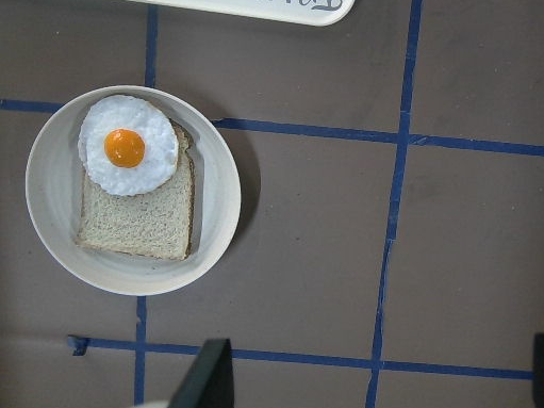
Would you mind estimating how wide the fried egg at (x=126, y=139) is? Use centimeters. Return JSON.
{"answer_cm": 9.0}

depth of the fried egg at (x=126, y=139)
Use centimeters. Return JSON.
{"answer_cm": 44.4}

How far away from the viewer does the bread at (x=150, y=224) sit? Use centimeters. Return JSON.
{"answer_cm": 47.0}

